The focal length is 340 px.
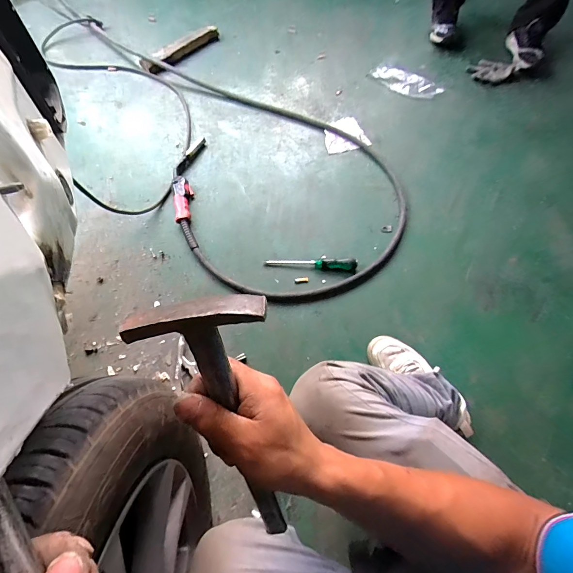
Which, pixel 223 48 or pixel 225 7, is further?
pixel 225 7

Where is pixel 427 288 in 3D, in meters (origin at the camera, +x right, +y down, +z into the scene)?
(0.387, 0.006, 0.942)

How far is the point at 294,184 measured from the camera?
3.690ft

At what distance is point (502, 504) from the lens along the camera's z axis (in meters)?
0.29

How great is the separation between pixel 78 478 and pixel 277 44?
182.3cm

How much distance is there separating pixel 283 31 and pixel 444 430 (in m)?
1.87

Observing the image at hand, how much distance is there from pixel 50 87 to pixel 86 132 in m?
0.99

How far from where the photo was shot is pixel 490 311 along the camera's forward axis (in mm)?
915

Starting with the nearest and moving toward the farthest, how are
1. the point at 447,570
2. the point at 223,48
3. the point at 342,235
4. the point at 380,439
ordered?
the point at 447,570 < the point at 380,439 < the point at 342,235 < the point at 223,48

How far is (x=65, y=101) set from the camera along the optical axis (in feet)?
4.26

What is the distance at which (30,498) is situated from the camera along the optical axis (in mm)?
230

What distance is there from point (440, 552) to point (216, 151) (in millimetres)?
1198

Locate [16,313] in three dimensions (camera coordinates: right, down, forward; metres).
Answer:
(-0.140, 0.014, 0.178)

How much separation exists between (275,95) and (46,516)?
147.7cm

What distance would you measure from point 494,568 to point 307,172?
107.5cm

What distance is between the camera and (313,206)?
1090 millimetres

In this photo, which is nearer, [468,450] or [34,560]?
[34,560]

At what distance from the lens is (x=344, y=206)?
3.567 ft

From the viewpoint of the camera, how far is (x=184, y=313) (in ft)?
0.74

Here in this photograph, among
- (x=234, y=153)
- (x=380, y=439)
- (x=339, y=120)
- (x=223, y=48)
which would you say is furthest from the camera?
(x=223, y=48)

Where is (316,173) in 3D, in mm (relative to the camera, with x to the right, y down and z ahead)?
(102, -380, 1153)

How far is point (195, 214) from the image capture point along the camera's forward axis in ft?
3.42
